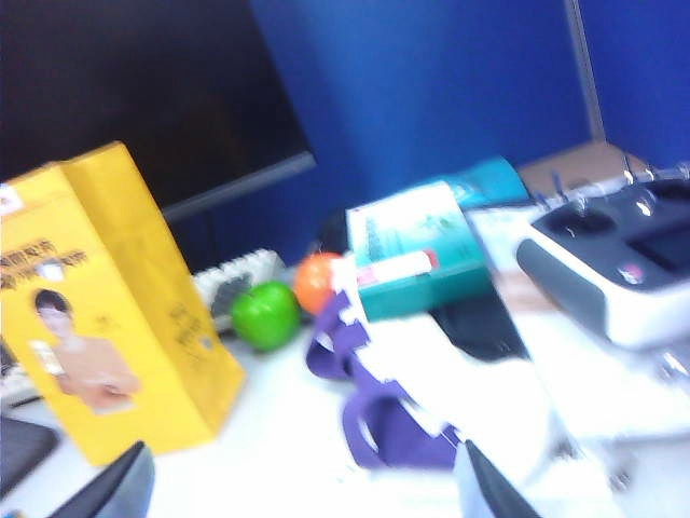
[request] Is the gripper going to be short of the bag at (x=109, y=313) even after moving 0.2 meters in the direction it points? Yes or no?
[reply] yes
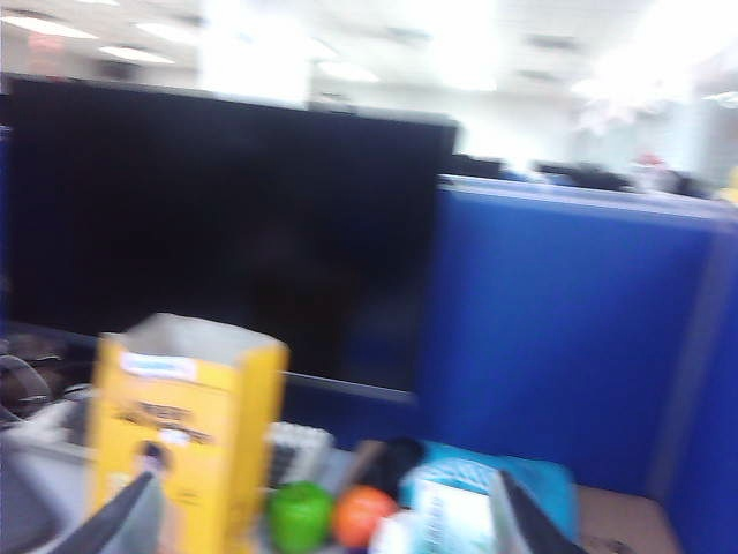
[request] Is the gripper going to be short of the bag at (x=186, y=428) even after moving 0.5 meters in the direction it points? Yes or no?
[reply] no
